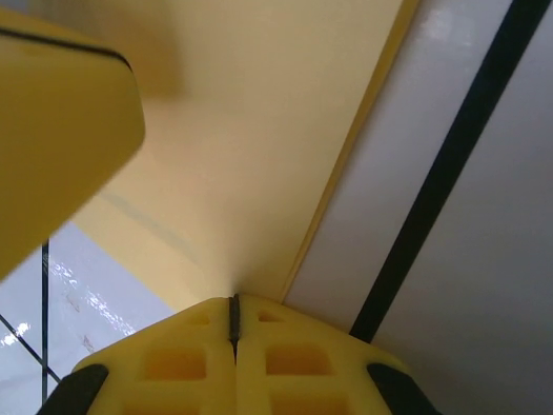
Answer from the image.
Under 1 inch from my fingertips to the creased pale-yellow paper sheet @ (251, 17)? no
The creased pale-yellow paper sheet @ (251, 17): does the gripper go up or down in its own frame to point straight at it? up
